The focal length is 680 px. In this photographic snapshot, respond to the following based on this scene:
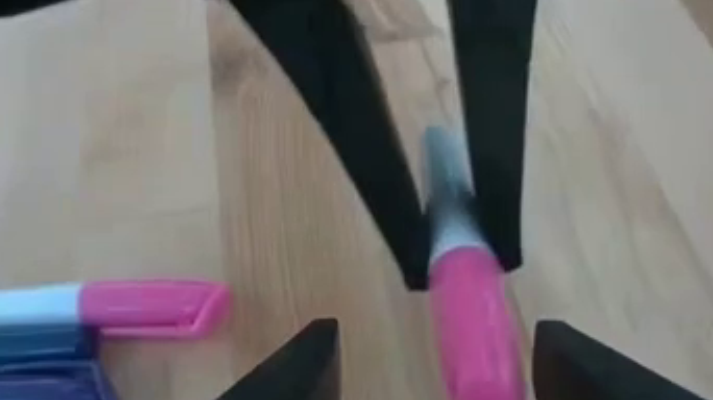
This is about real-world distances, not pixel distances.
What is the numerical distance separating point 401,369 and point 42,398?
0.087 m

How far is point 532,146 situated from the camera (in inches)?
8.30

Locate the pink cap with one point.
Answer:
(476, 359)

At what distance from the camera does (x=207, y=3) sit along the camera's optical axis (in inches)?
10.47

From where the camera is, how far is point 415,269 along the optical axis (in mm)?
122

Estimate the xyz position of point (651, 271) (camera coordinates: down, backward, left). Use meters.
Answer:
(0.020, -0.181, -0.080)

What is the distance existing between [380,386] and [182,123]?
113 mm

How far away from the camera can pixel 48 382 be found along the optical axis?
165 millimetres

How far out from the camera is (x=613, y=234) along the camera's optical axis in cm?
18.9

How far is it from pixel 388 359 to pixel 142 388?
63 millimetres

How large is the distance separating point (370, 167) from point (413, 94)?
121mm

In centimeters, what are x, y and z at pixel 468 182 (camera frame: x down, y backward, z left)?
(-0.3, -13.2, -2.2)

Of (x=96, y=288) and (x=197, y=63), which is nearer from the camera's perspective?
(x=96, y=288)

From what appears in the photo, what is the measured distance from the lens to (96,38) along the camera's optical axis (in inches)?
10.16

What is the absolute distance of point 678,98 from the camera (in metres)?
0.219

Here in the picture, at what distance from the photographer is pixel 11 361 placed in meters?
0.170

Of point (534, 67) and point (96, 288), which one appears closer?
point (96, 288)
